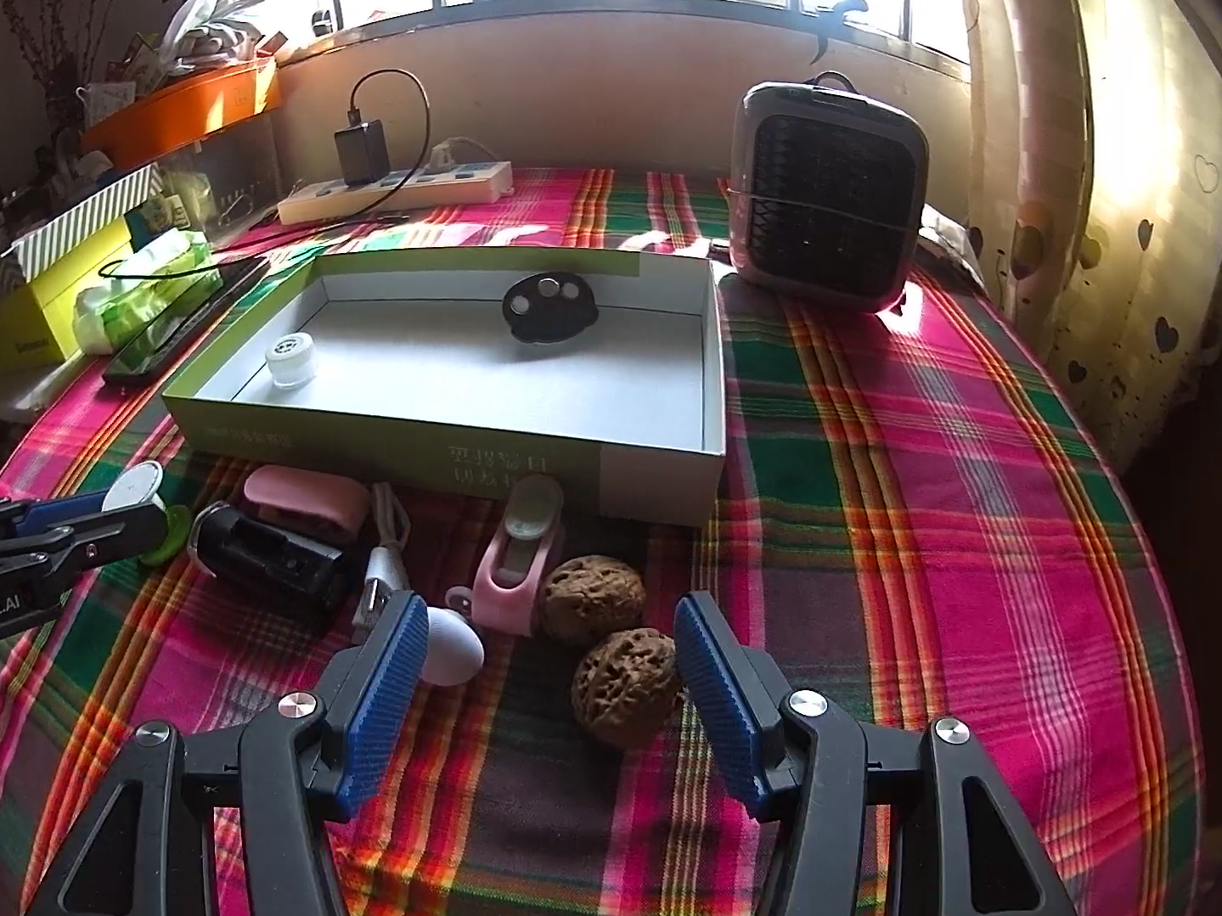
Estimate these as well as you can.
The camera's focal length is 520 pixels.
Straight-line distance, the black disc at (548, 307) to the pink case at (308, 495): 14.6 cm.
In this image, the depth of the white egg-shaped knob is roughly 13.0 cm.
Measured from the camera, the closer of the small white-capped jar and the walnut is the walnut.
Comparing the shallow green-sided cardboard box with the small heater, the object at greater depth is the small heater.
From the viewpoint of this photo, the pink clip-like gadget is 15.1 cm away.
